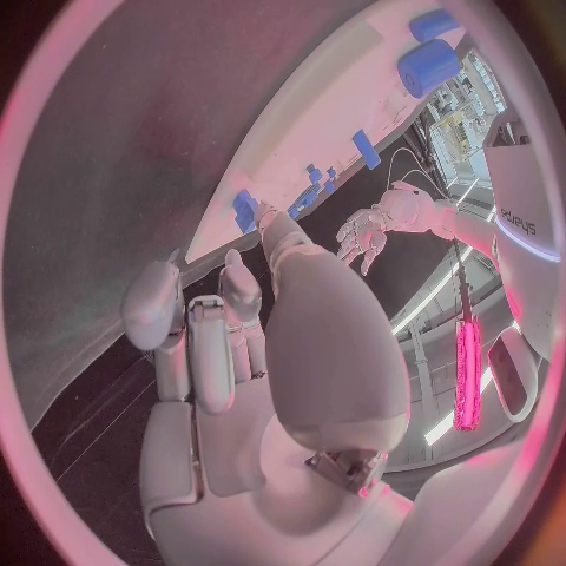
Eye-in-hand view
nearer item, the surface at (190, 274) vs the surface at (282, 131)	the surface at (282, 131)
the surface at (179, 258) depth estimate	0.152 m
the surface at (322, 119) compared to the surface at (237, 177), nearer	the surface at (322, 119)
